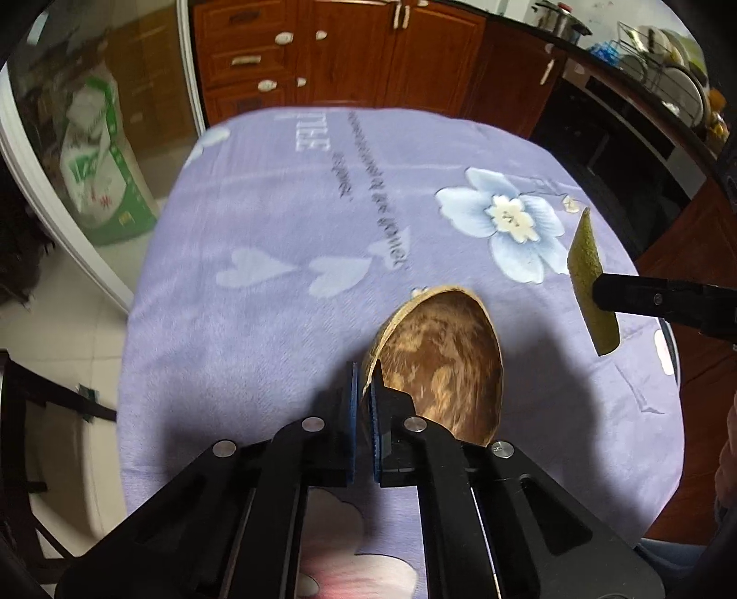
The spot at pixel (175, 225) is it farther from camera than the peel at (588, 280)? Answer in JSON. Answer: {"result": true}
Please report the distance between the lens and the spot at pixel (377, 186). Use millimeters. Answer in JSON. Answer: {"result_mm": 257}
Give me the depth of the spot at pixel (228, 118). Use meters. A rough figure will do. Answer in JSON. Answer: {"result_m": 1.00}
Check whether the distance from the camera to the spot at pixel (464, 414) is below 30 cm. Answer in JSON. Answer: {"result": true}
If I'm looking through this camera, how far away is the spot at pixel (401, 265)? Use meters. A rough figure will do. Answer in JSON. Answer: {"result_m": 0.21}
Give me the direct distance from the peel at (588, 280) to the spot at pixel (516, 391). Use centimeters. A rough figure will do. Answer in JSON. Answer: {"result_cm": 9}
